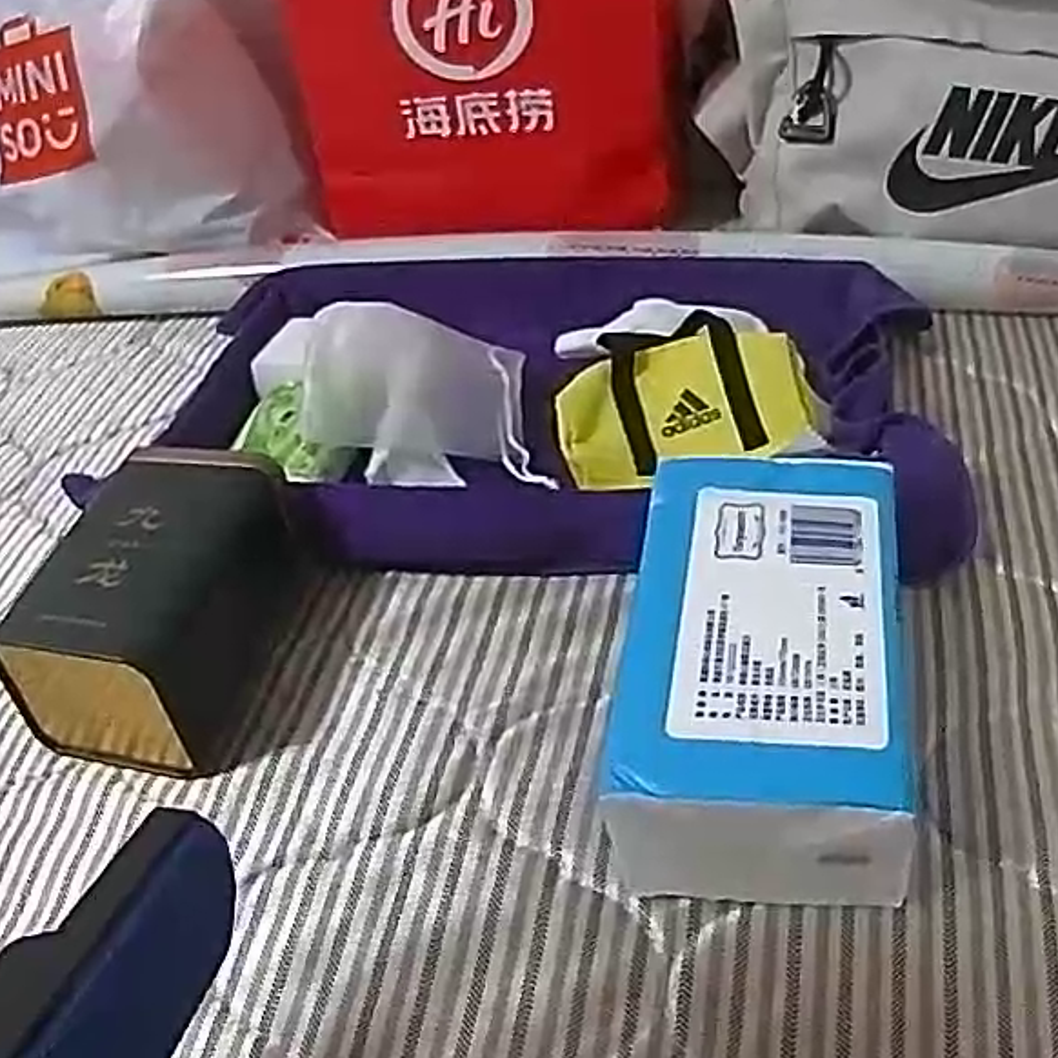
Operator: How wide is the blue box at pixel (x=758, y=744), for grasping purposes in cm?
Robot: That'd be about 8.6 cm.
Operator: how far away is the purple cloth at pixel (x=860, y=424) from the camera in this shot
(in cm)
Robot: I'd estimate 46.2 cm.
